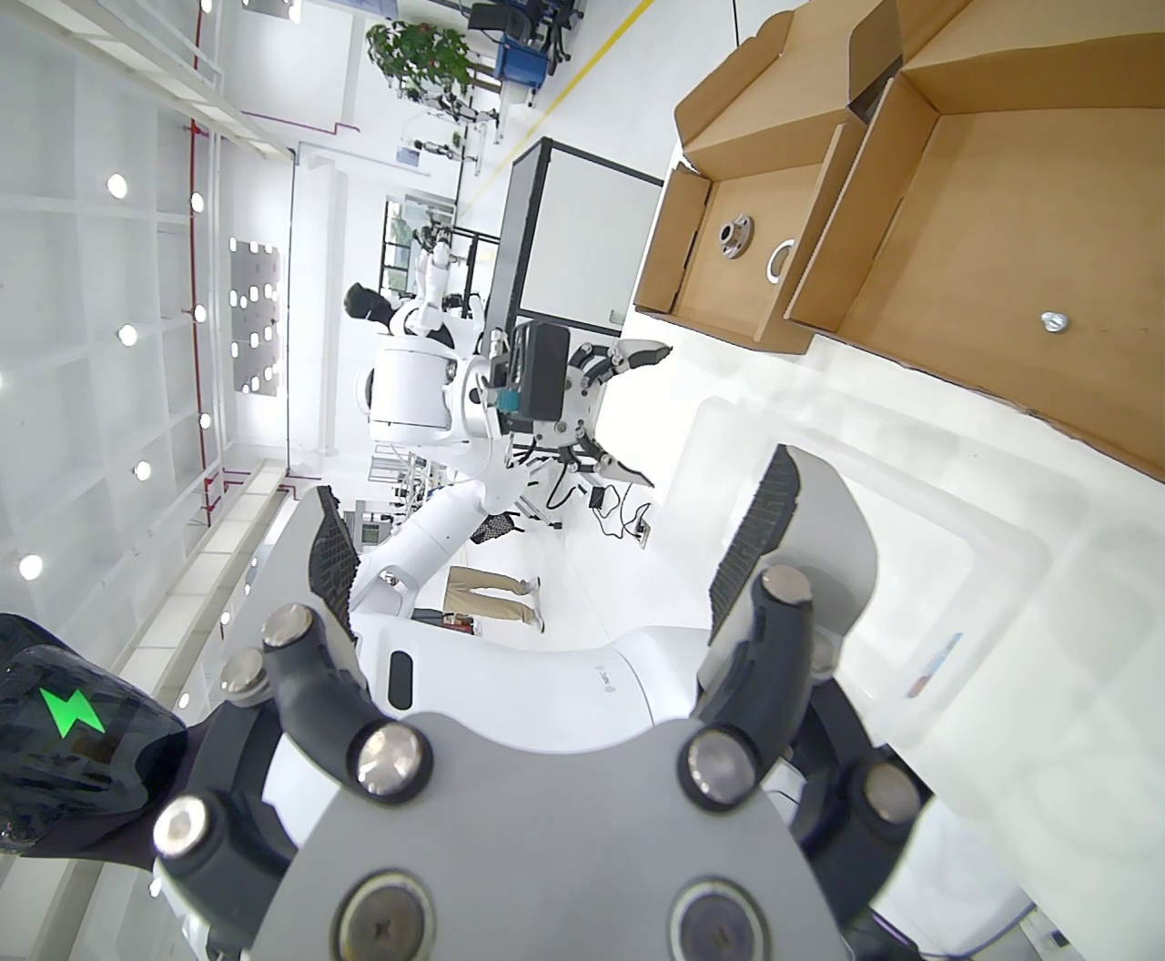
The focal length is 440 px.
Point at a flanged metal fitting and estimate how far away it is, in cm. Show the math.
Pixel: (733, 235)
Edge pixels: (726, 257), (744, 214)
Size in the image = sqrt((744 - 726)^2 + (257 - 214)^2) = 47 px
Real size ≈ 5.8 cm
Depth = focal length * real size / size in the image = 440 * 5.8 / 47 = 54.3 cm
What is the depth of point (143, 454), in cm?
431.7
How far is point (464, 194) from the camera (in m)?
4.93
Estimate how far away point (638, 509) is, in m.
2.33
